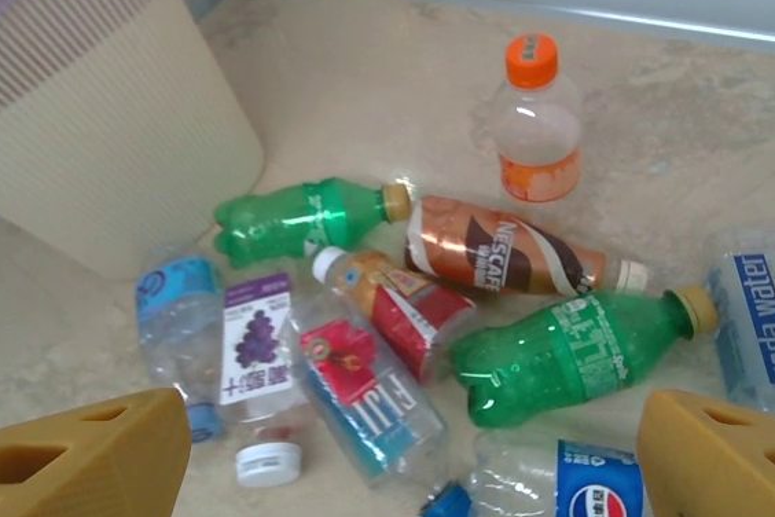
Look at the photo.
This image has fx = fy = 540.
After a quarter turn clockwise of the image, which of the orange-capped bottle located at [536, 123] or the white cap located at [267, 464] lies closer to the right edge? the orange-capped bottle
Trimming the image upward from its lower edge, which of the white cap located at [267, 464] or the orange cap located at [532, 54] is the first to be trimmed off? the white cap
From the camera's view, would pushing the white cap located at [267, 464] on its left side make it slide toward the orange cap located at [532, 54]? yes
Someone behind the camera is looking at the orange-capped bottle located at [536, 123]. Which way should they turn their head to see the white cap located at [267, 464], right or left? left
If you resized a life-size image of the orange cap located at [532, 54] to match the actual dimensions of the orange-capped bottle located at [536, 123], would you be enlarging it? yes
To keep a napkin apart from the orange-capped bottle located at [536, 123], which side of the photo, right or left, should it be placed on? left
